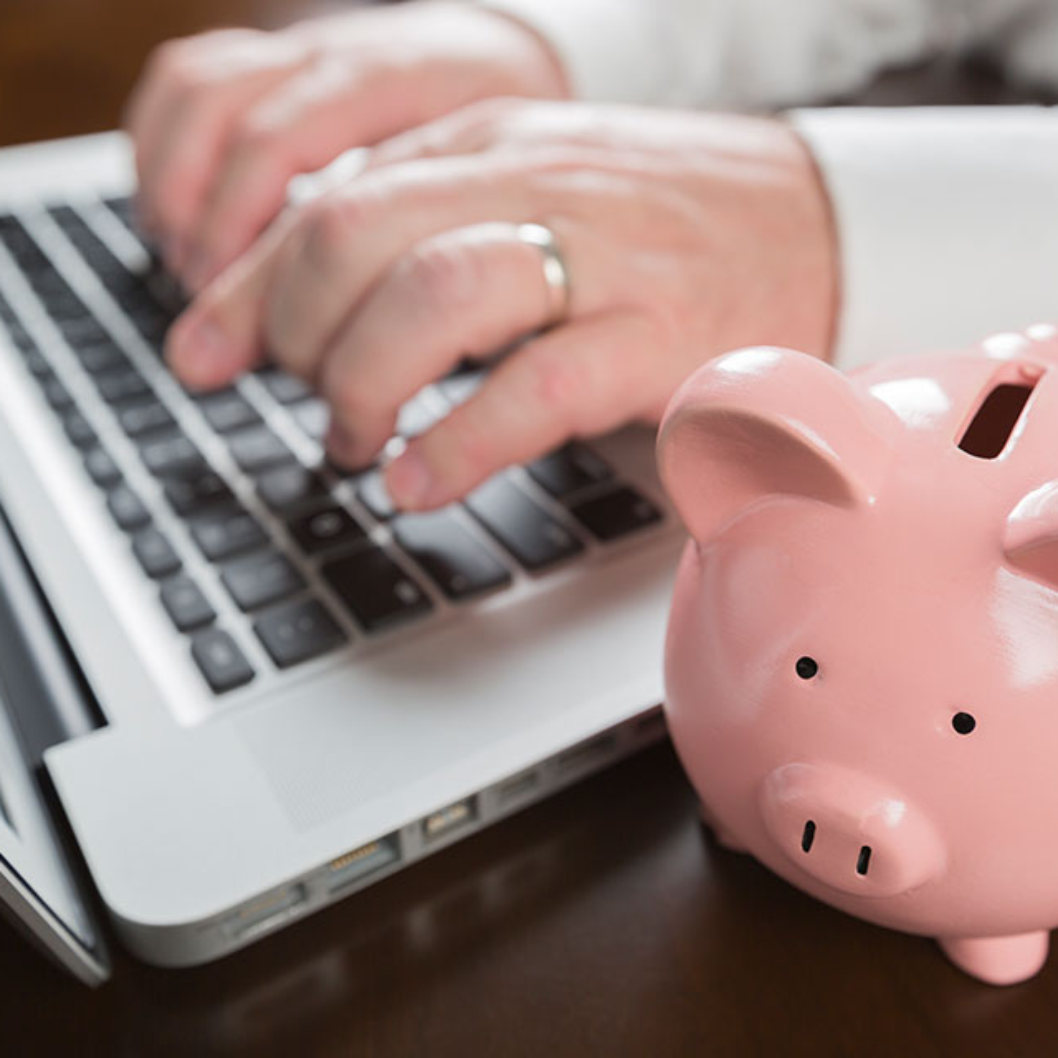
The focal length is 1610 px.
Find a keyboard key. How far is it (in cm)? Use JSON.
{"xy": [450, 554], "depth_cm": 37.5}
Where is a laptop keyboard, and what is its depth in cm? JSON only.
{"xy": [263, 471], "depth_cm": 41.4}
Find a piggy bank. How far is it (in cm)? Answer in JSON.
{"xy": [954, 630], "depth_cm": 25.7}
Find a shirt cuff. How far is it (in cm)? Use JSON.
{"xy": [966, 222], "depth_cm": 43.7}
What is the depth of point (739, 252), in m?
0.43
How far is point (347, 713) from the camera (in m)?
0.34
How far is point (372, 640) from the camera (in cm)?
35.4
